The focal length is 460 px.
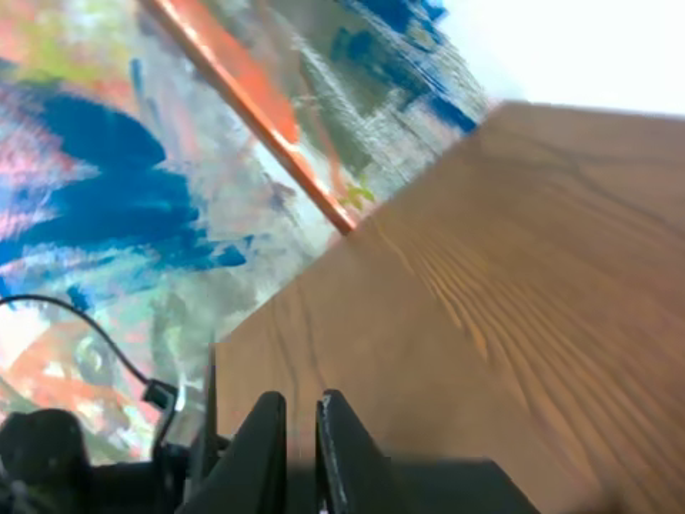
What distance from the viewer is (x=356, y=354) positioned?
2.101 ft

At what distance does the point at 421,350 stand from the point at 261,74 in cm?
58.3

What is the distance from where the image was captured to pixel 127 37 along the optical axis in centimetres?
78.6

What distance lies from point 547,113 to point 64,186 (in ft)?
2.91

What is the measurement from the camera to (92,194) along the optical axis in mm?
880

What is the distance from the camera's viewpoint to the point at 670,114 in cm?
58.1

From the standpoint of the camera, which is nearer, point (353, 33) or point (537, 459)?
point (537, 459)

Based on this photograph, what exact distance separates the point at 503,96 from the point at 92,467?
0.91 m

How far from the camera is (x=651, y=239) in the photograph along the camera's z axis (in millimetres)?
467

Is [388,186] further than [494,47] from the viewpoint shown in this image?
Yes

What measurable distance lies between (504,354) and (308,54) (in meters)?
0.63

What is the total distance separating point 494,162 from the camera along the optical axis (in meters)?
0.78

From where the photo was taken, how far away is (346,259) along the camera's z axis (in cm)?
88.1

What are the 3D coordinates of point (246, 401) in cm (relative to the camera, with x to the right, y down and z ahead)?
(-15.8, 23.6, 74.3)

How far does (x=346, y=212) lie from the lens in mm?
976

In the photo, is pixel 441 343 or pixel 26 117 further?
pixel 26 117

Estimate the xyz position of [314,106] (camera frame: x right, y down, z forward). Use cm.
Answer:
(-5.4, -28.8, 88.1)

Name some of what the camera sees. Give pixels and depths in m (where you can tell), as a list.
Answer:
- container (457, 490)
- colourful painted backdrop (57, 170): 0.851 m
